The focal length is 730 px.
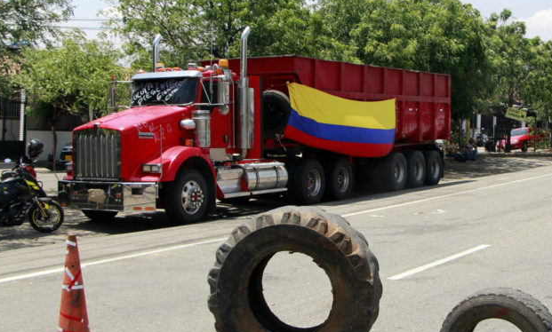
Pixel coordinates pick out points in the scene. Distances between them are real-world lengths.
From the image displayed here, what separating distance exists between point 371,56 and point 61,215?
17.1m

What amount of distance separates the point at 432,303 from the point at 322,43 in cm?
1811

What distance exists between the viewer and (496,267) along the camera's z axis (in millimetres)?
9071

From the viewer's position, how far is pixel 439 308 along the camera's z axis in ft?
22.8

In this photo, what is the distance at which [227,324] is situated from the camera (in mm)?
5177

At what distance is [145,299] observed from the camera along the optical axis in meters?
7.35

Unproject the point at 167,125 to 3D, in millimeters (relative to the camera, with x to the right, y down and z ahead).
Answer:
(-2094, -781, 14015)

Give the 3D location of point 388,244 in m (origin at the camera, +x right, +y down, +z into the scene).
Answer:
(1.69, 1.19, 10.99)

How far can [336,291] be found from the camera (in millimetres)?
5070

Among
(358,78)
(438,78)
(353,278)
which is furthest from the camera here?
(438,78)

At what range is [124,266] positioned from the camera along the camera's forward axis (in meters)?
9.24

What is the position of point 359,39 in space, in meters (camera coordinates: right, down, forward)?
(3.22, -4.89, 28.21)

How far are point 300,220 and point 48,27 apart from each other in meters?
11.6

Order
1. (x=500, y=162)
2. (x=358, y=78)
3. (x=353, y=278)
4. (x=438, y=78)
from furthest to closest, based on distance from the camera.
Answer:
(x=500, y=162) → (x=438, y=78) → (x=358, y=78) → (x=353, y=278)

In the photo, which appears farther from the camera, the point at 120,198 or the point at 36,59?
the point at 36,59

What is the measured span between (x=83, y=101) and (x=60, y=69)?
1.67 m

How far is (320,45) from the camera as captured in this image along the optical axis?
80.8ft

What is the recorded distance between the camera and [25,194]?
41.9 feet

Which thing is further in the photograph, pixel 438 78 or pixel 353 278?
pixel 438 78

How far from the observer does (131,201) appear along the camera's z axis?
1313cm

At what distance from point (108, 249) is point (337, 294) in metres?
6.44

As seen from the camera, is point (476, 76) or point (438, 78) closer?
point (438, 78)

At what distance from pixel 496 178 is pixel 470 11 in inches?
349
